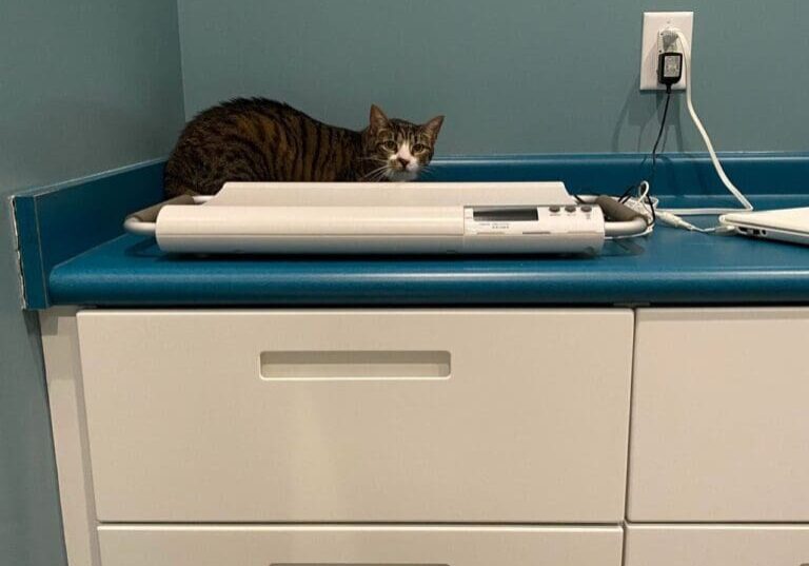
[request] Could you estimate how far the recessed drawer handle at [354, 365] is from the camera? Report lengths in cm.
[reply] Roughly 130 centimeters
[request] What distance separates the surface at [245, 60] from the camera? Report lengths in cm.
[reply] Roughly 180 centimeters
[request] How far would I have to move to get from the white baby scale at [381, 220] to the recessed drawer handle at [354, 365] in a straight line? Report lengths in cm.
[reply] Roughly 16 centimeters
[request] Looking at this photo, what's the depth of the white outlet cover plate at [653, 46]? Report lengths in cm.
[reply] Roughly 176 centimeters
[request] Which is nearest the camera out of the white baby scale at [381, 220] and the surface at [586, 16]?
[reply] The white baby scale at [381, 220]
